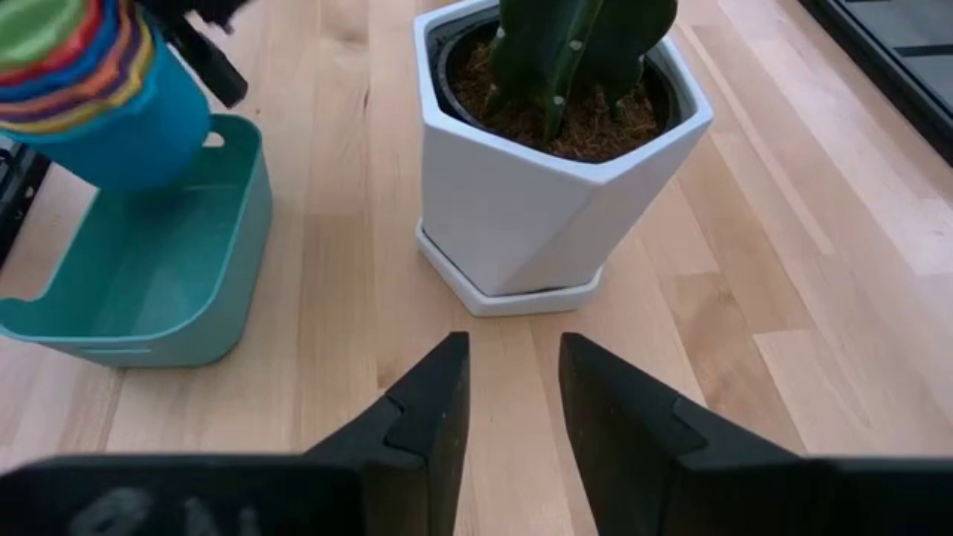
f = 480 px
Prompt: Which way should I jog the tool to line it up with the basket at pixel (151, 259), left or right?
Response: Going by the photo, left.

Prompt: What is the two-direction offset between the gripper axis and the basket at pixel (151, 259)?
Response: You'd move 22.1 cm to the left and 4.9 cm down.

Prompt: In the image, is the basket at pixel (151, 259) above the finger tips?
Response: Yep.

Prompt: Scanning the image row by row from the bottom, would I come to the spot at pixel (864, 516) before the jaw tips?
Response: Yep.

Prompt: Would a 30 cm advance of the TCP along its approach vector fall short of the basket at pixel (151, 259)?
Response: nope

